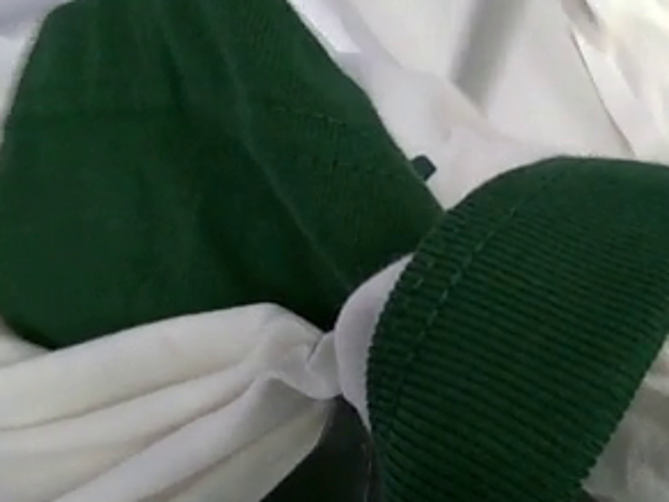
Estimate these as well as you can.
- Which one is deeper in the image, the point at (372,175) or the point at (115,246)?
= point at (115,246)
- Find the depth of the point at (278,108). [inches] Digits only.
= 5.9
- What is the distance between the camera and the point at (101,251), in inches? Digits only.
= 7.0
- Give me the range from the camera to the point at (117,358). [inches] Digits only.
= 6.8
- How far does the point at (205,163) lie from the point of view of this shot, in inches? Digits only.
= 6.4
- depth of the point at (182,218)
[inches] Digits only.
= 6.6
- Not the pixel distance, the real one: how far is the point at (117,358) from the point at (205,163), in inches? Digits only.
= 1.6
